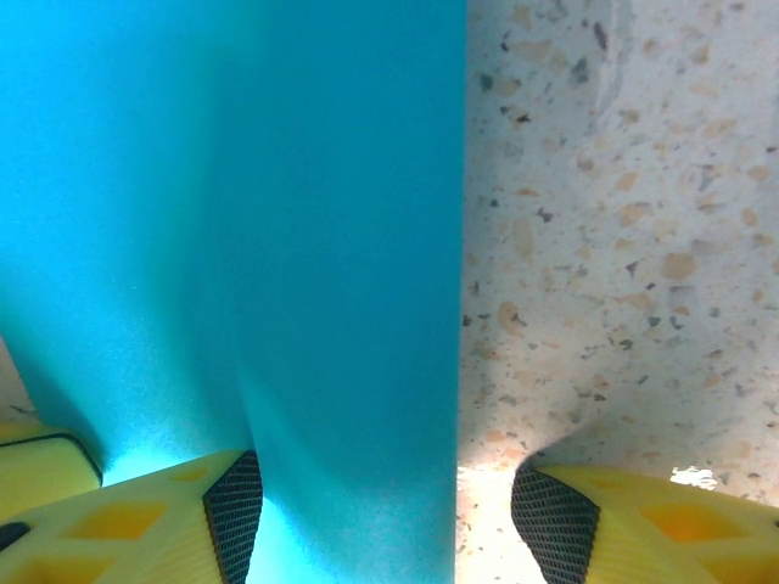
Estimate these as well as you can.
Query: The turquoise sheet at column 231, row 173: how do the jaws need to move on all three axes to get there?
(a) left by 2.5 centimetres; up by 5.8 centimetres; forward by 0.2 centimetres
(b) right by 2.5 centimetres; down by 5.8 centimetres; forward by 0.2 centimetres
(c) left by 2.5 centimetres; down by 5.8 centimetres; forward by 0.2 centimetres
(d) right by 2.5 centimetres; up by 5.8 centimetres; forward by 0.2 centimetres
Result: a
